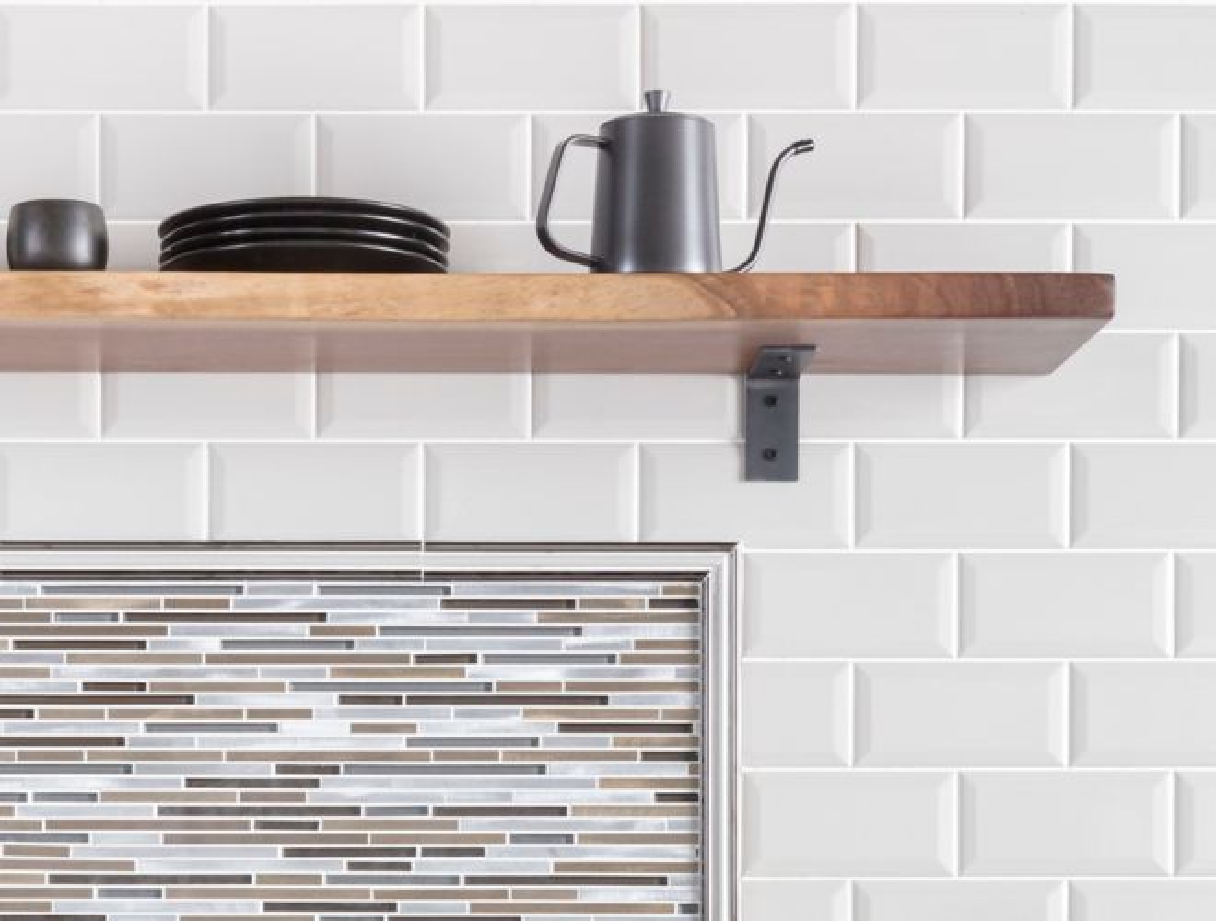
The estimated depth of the black ceramic cup at pixel (58, 234) from the camera is 1.53 m.
In the real scene, the point at (590, 636) and the stainless steel kettle at pixel (654, 194) are separated by 0.43 m, point to point.
Along the camera's viewing axis, the stack of black plate at pixel (304, 238) is 1.52 m out.
Along the camera's viewing axis, the stainless steel kettle at pixel (654, 194) is 1.51 m out.
The scene depth at the point at (111, 664) is 1.71 m.
The real-world distance between the stack of black plate at pixel (304, 238) and the black ceramic cup at pixel (58, 234) is approximately 0.20 m.
In the real scene, the point at (111, 664) and the point at (603, 636) are separated by 0.44 m, point to point.
